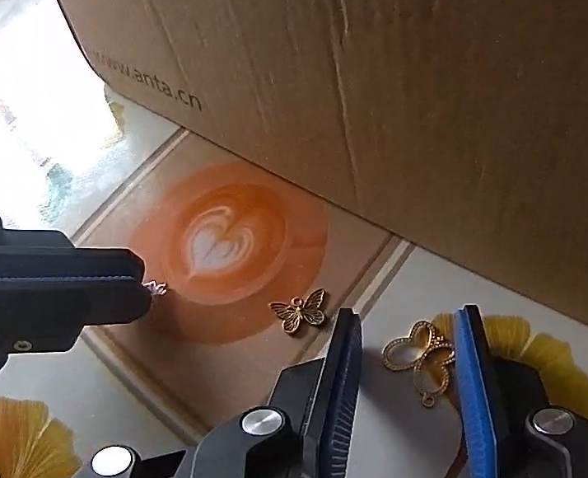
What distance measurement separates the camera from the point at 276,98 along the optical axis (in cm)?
12.9

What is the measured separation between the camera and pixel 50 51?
25.6 centimetres

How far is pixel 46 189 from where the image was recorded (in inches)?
7.54

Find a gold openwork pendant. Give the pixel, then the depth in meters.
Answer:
(426, 359), 0.125 meters

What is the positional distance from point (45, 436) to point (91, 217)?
0.260ft

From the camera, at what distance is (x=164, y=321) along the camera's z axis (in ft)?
0.485

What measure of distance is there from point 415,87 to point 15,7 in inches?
76.65

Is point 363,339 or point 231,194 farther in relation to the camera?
point 231,194

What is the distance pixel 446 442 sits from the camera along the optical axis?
11.2 cm

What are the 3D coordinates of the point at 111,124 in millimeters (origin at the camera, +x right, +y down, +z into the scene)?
(-80, -46, 204)

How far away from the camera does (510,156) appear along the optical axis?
8.9 centimetres

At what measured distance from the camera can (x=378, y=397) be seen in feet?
0.401

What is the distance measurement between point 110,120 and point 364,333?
0.144 meters

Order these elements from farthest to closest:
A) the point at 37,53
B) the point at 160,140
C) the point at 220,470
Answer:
the point at 37,53 → the point at 160,140 → the point at 220,470

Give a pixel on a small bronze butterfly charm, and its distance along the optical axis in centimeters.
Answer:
[302,311], 13.9 centimeters

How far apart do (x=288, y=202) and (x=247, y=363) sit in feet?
0.176

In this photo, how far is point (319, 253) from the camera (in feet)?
0.489

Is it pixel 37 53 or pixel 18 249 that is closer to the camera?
pixel 18 249

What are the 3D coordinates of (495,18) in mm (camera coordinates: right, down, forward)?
(29, -34, 68)
